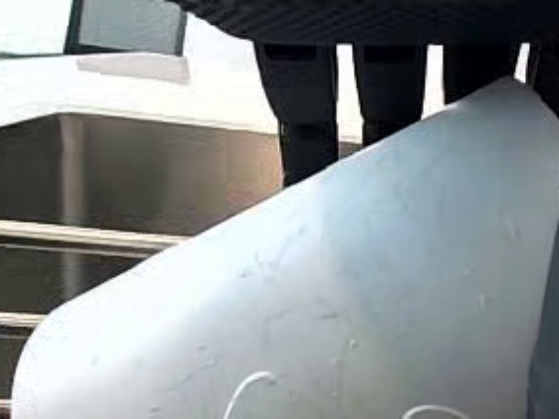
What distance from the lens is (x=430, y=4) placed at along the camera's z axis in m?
0.06

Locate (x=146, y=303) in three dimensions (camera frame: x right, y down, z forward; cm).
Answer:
(-2.3, 1.7, 11.2)

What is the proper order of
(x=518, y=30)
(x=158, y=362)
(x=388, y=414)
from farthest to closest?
(x=158, y=362), (x=388, y=414), (x=518, y=30)

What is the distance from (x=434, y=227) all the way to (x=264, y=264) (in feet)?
0.10

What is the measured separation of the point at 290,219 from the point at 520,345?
4.2cm

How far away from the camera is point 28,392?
4.51 inches

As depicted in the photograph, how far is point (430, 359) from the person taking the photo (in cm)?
8.0

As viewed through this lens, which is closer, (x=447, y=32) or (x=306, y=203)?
(x=447, y=32)

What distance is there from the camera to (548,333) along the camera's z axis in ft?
0.20

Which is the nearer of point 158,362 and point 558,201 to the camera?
point 558,201

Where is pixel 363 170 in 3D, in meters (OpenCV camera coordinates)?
(0.013, -0.006, 0.093)

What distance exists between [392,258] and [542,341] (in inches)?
1.08

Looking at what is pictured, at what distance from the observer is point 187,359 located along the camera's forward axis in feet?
0.34

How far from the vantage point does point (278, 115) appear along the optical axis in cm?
12.0

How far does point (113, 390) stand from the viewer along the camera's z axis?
0.11 m

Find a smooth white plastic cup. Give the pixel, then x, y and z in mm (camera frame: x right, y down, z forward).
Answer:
[284,339], at (1, 21, 95)

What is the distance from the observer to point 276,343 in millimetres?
95
